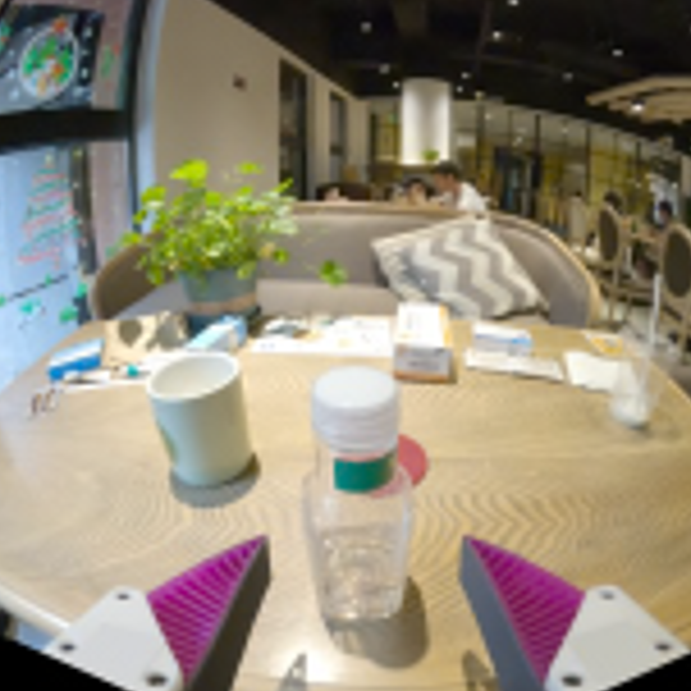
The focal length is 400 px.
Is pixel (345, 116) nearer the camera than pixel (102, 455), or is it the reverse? pixel (102, 455)
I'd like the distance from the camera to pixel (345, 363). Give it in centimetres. 55.1 centimetres
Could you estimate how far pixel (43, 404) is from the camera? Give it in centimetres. 46.1 centimetres
